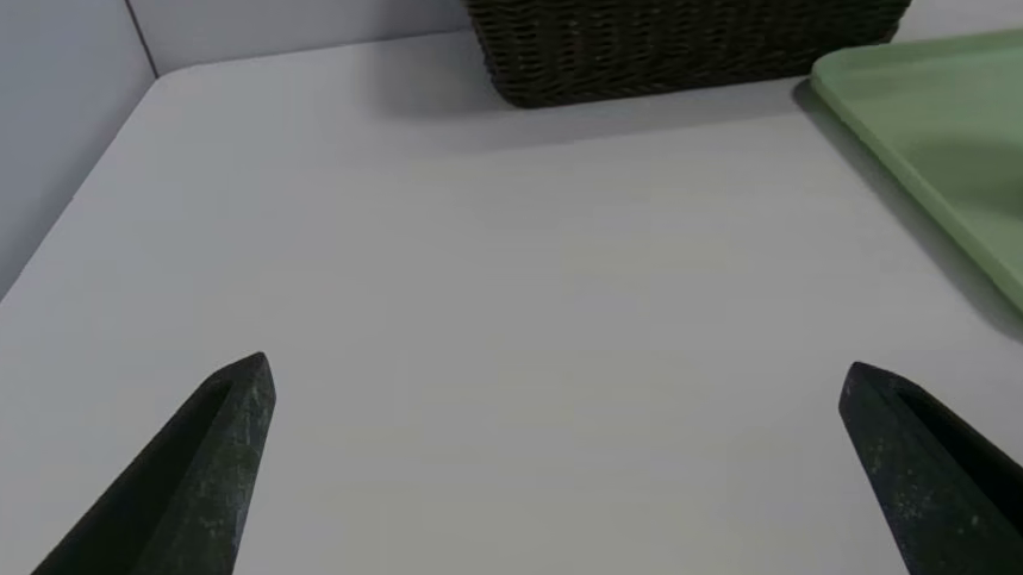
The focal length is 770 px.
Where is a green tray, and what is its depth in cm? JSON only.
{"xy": [950, 104], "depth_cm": 39.9}
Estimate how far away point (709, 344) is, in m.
0.285
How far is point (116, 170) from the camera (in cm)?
45.3
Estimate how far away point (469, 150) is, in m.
0.422
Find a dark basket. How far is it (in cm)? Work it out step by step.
Position in the image: (590, 32)
Edges: (479, 38), (887, 38)
Span in the image = 887 - 479 = 408 px
Actual span ≈ 23.4 cm
Depth = focal length * actual span / span in the image = 770 * 23.4 / 408 = 44.2 cm
